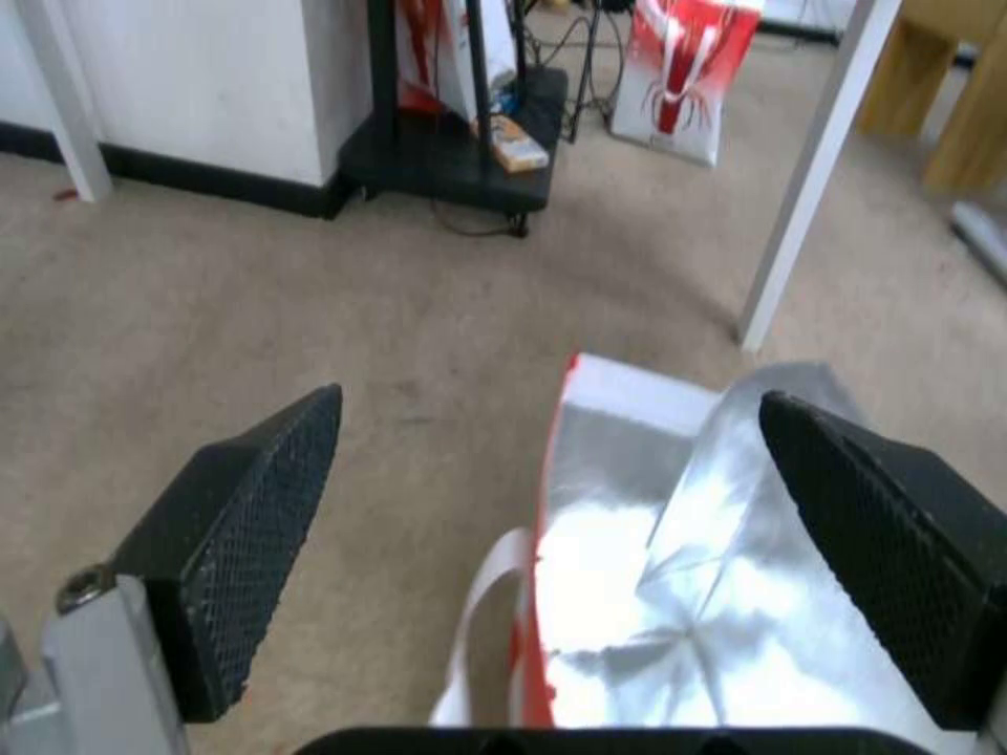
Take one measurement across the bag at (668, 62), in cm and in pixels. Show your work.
True size ≈ 25.6 cm
Edges: (628, 50), (732, 81)
Size in the image = √((732 - 628)² + (81 - 50)²) = 109 px
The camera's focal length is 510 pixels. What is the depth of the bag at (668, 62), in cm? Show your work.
Distance from the camera = focal length × true size / size in the image = 510 × 25.6 / 109 = 119.8 cm
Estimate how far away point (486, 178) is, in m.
0.969
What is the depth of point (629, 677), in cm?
45.7
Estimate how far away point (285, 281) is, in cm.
83.1
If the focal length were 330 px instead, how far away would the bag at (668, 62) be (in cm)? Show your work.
Distance from the camera = focal length × true size / size in the image = 330 × 25.6 / 109 = 77.5 cm
